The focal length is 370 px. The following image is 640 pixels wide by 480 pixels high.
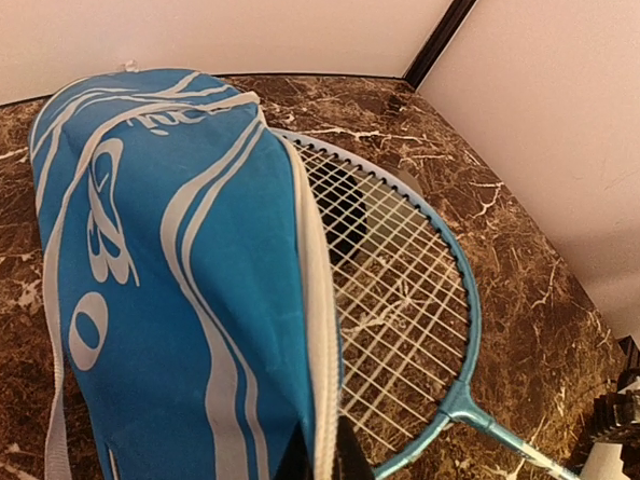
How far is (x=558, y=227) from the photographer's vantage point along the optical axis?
2.060 feet

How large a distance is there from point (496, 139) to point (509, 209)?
199mm

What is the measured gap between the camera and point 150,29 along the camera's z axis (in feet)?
1.212

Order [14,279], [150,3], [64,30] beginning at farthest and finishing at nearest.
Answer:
[150,3], [64,30], [14,279]

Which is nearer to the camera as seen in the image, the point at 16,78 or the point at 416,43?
the point at 16,78

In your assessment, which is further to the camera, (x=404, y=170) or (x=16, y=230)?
(x=404, y=170)

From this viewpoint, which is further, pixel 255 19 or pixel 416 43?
pixel 416 43

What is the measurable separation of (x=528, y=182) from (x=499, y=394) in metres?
0.483

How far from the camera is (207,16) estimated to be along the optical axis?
15.82 inches

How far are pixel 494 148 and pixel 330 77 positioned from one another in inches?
14.66

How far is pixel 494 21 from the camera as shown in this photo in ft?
1.965

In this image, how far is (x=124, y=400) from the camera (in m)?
0.167

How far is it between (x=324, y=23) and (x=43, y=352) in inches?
22.37

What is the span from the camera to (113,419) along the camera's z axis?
167 mm

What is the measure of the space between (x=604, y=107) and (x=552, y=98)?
10.7 centimetres

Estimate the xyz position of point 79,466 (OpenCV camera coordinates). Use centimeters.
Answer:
(-15.1, 14.4, 16.8)

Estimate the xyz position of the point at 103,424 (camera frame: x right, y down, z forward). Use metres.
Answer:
(-0.123, 0.105, 0.168)

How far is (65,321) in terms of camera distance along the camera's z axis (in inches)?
7.22

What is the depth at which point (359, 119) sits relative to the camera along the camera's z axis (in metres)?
0.533

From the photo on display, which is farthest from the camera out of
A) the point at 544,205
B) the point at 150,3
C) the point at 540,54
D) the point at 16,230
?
the point at 544,205

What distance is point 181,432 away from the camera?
0.151 m

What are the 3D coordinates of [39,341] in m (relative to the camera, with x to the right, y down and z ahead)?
(-0.196, 0.072, 0.200)

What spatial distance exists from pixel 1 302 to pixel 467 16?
0.869 meters
